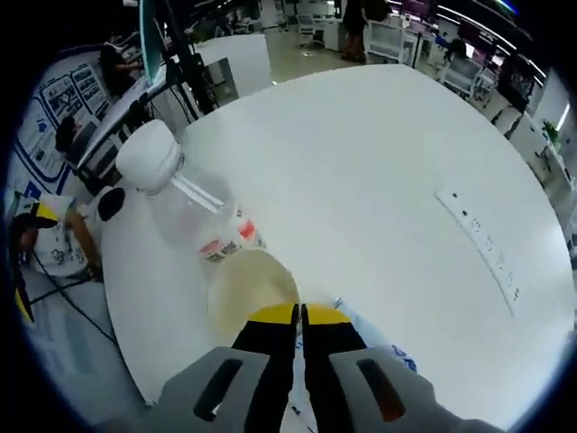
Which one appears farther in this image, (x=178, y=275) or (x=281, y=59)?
(x=281, y=59)

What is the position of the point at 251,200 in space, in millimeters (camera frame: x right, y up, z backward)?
(-62, 26, -250)

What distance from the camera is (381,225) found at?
22.0 cm

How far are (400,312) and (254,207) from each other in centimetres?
22.2

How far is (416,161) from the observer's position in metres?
0.263

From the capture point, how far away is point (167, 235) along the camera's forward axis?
0.778 feet

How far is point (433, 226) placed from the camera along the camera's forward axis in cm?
21.2

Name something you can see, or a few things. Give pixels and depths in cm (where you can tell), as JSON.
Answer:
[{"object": "table", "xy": [378, 171], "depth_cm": 25.7}, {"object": "cup", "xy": [250, 287], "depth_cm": 13.6}, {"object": "water bottle", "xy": [185, 203]}]

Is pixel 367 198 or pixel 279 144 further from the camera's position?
pixel 279 144

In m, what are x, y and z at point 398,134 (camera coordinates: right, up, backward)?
(0.190, 0.159, -0.295)

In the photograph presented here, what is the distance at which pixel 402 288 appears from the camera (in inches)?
7.24

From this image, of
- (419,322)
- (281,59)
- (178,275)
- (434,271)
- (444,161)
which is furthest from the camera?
(281,59)

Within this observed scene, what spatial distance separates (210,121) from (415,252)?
0.459m

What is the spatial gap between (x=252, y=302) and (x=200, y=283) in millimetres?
111

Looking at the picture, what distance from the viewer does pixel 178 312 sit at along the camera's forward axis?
0.614ft

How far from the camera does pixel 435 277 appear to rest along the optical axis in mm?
183

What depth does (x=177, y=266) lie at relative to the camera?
215mm

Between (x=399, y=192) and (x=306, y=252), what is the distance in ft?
0.507
